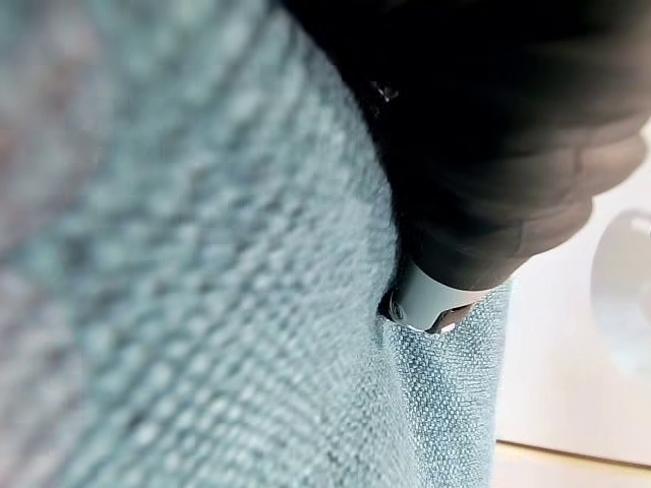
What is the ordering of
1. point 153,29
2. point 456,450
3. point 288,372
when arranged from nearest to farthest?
point 153,29 → point 288,372 → point 456,450

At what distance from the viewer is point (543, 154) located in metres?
0.052

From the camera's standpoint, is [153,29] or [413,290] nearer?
[153,29]

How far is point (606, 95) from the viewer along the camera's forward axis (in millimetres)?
46

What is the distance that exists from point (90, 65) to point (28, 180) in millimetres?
16

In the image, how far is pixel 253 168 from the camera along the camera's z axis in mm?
49

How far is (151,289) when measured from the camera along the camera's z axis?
0.144 feet

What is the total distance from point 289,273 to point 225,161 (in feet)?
0.075

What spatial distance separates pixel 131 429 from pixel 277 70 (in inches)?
2.13

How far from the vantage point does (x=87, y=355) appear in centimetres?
4.1

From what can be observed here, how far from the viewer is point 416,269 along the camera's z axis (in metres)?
0.079

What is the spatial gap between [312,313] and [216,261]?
26 mm

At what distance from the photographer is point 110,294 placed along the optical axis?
0.138ft

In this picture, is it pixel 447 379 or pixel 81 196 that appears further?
pixel 447 379

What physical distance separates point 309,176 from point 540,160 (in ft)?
0.126

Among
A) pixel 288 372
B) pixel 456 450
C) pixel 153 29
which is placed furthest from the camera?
pixel 456 450

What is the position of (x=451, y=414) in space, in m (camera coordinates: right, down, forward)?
(0.044, 0.056, 0.117)

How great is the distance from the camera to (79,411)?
0.041m

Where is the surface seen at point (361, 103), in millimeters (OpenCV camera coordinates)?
(6, -30, 59)

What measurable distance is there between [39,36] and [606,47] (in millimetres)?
73

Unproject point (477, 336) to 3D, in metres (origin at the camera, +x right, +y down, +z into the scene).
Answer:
(0.059, 0.030, 0.129)

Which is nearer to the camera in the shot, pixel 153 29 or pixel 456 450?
pixel 153 29

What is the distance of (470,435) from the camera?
119 mm
